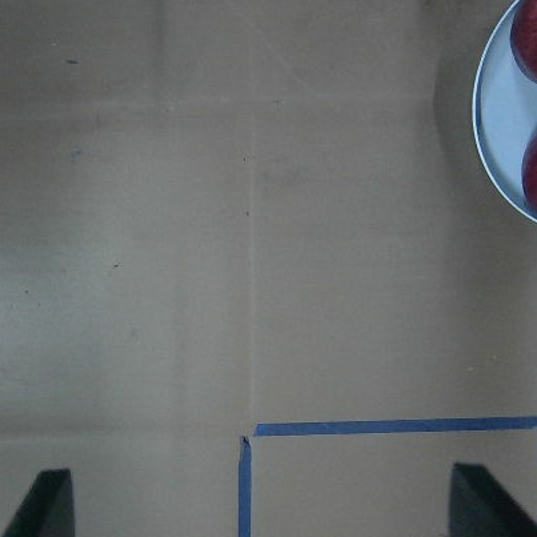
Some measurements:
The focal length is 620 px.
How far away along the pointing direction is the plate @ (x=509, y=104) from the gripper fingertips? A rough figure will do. approx. 0.27 metres
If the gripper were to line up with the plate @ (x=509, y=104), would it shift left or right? right
